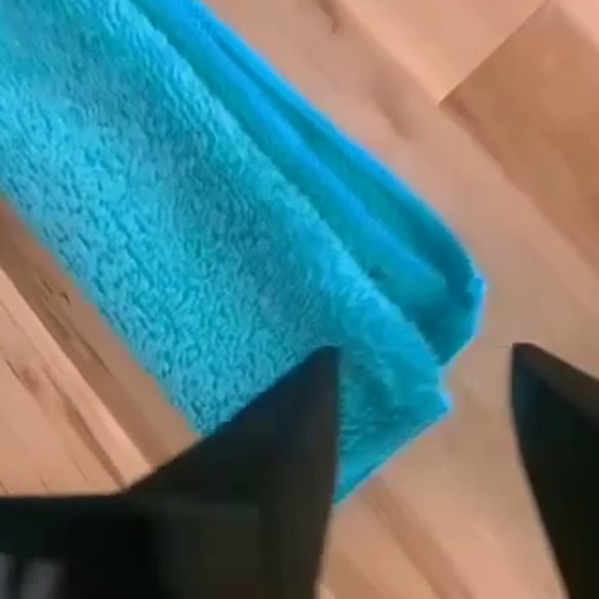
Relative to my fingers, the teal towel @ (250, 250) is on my left.
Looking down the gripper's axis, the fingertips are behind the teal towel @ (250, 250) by 59 millimeters.
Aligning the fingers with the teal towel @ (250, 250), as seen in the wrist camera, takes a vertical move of 3 millimeters up.
